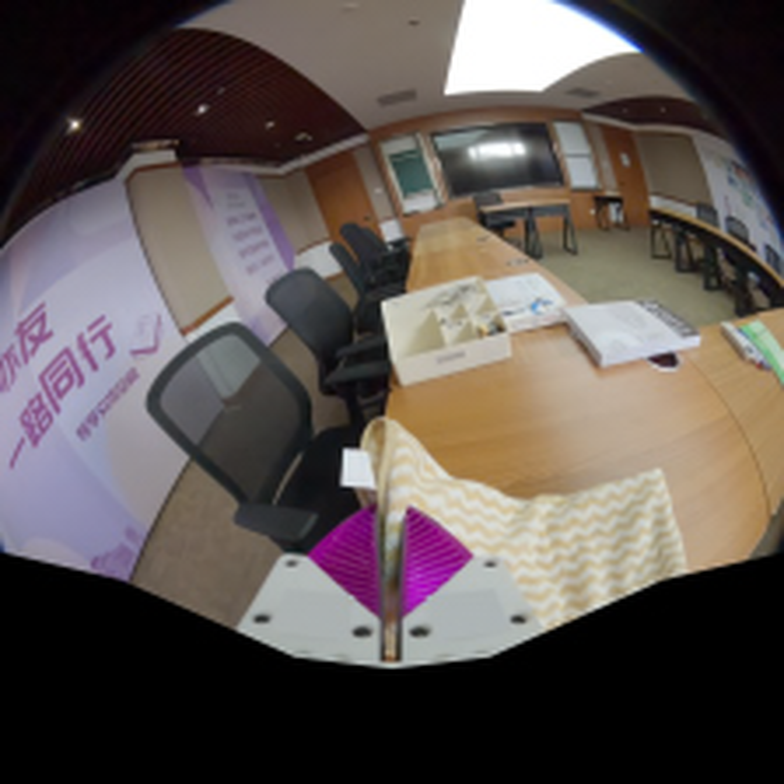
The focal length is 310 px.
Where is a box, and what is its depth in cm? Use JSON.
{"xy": [449, 327], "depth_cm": 55.6}
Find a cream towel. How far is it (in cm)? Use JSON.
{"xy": [575, 530], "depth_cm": 23.7}
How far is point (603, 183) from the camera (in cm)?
380.0
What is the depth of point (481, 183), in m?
4.308
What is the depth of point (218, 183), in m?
2.546
